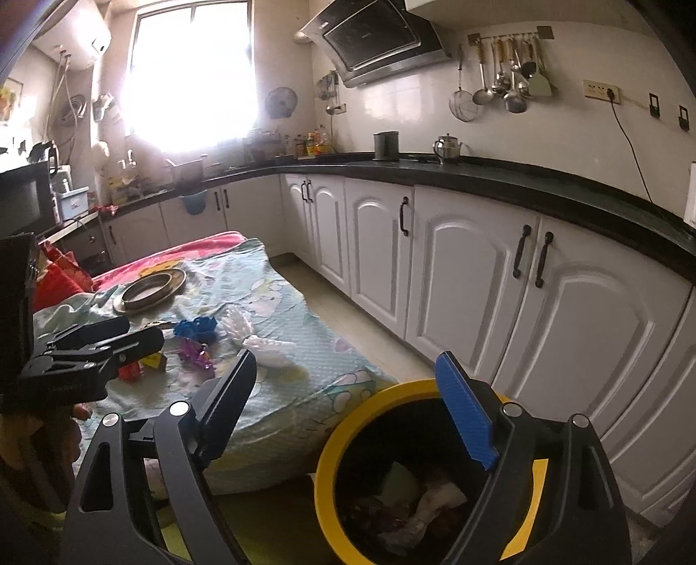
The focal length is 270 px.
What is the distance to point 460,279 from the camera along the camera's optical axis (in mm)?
696

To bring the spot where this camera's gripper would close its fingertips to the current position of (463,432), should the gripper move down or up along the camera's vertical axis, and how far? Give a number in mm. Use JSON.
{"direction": "down", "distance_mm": 18}

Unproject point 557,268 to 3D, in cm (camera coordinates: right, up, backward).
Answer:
(44.5, 3.5, -43.1)

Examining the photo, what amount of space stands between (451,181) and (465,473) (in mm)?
632

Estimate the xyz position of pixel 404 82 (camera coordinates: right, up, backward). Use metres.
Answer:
(0.336, 1.159, -1.173)

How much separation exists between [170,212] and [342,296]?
1.209 metres

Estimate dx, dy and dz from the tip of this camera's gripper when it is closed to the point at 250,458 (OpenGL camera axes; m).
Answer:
(-0.098, -0.139, -0.086)

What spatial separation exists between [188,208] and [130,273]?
0.940 metres

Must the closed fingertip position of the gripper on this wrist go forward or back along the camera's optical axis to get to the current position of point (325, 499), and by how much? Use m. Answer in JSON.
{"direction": "forward", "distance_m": 0.065}

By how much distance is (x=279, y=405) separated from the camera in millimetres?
258

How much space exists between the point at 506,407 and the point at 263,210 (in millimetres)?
1828

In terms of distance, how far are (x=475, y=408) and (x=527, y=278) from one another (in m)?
0.569

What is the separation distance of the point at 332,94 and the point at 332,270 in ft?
5.002

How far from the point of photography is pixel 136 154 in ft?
4.584

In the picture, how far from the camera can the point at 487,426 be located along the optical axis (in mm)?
69

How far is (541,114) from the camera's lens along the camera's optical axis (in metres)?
0.670

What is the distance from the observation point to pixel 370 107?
149.8cm

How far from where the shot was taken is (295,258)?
1944 mm

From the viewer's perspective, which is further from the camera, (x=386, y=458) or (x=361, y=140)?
(x=361, y=140)

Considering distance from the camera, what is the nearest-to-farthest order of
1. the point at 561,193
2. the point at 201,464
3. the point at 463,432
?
the point at 201,464 < the point at 463,432 < the point at 561,193

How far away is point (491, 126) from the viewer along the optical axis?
0.896 metres

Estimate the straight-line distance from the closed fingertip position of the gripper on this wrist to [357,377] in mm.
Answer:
190

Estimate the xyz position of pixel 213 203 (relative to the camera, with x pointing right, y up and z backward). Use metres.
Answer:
(-0.847, 0.525, -1.505)

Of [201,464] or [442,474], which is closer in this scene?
[201,464]

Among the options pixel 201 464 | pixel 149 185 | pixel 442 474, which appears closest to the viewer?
pixel 201 464

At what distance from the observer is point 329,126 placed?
197.3cm

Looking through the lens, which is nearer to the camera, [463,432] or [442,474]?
[463,432]
